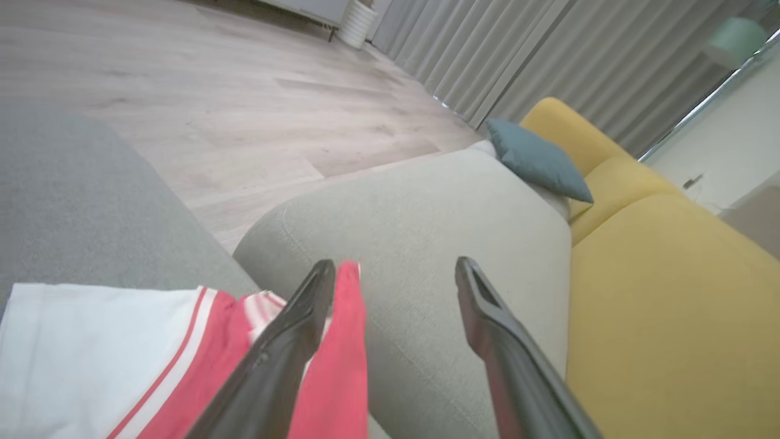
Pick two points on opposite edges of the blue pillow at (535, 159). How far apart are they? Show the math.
Real span: about 50.3 cm
Endpoints: (489, 135), (588, 188)
Span in the image = sqrt((588 - 489)^2 + (188 - 135)^2) = 112 px
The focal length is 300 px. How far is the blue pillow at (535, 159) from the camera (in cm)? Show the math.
Distance = focal length * real span / span in the image = 300 * 50.3 / 112 = 134.7 cm
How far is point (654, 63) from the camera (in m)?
2.398
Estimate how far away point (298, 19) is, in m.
2.587
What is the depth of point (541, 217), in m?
1.008
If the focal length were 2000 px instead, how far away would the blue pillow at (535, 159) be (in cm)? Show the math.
Distance = focal length * real span / span in the image = 2000 * 50.3 / 112 = 898.2 cm
